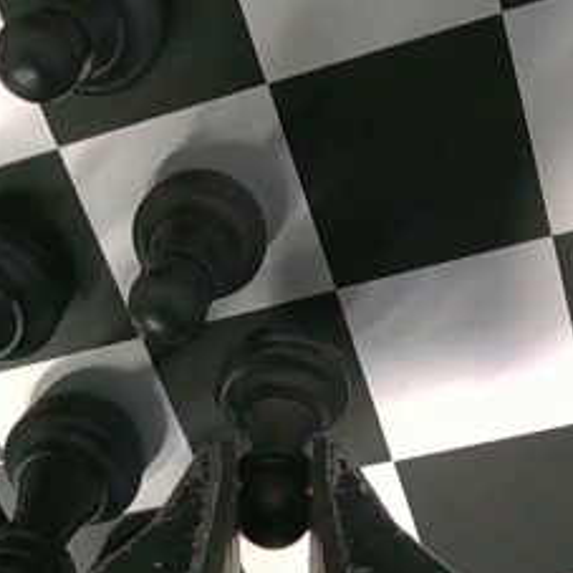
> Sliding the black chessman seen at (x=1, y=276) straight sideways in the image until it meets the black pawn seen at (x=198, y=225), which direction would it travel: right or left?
Right.
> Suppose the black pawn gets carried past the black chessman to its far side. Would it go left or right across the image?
Left.
